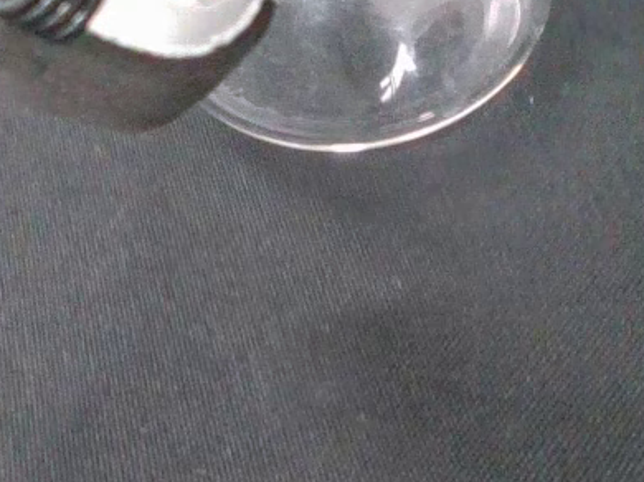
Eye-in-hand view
Which sits in front relative to the camera, the point at (421, 111) or the point at (558, 446)?
The point at (558, 446).
Estimate the real-world distance between the point at (83, 193) and the point at (421, 111).
2.1 inches.
Which of the point at (81, 155) or the point at (104, 428) is the shorter distance from the camera?
The point at (104, 428).
How far away does the point at (83, 193) sit from the point where this was shot?
6.2 inches.
Estimate the camera's range to the point at (572, 278).
5.6 inches.
Tell me how far into the scene the point at (139, 426) sits, measured from the camera.
5.2 inches.
Not the pixel distance, the real one: how far is the point at (104, 428) from the point at (139, 426)?
0.2 inches.
Estimate the real-world distance between the point at (572, 278) and the point at (81, 155).
3.1 inches.
